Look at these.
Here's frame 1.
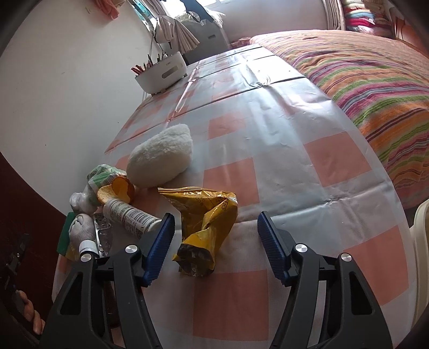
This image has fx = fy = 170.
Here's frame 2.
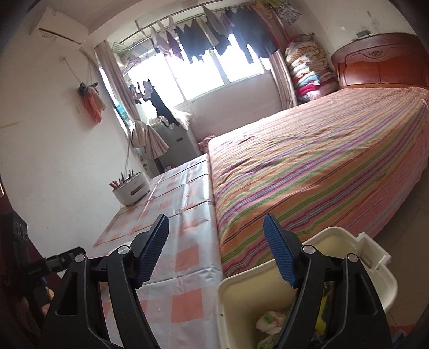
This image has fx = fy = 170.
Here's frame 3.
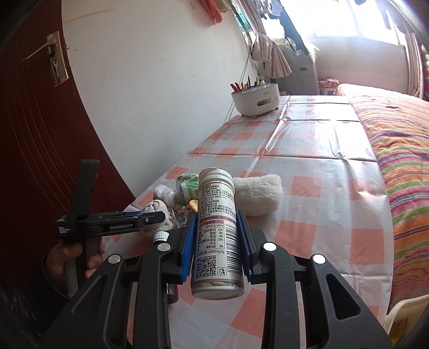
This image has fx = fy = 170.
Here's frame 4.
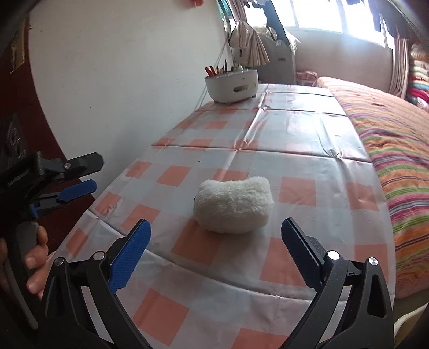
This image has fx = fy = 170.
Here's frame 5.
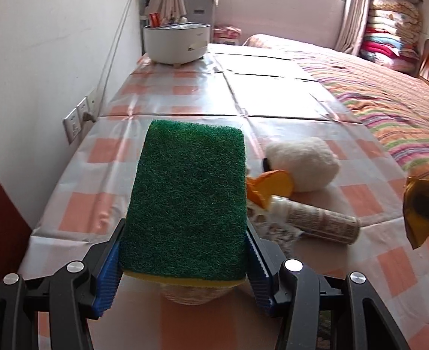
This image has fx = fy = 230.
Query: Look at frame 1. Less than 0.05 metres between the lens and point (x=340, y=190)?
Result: nope
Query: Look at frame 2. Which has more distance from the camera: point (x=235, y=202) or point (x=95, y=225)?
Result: point (x=95, y=225)
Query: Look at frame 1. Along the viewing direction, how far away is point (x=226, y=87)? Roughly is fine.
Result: 0.33 metres
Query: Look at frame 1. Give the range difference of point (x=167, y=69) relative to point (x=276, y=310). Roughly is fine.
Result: 0.44 metres
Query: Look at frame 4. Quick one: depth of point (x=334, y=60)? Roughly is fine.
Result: 1.44 metres
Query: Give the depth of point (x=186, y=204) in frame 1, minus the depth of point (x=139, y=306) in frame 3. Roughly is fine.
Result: 0.07 metres
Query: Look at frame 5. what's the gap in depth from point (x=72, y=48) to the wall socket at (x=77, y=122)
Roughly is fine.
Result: 0.11 metres
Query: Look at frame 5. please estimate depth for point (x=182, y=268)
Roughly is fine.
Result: 0.09 metres
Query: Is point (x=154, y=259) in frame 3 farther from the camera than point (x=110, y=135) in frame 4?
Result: nope
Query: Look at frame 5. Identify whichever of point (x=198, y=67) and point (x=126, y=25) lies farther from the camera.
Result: point (x=126, y=25)
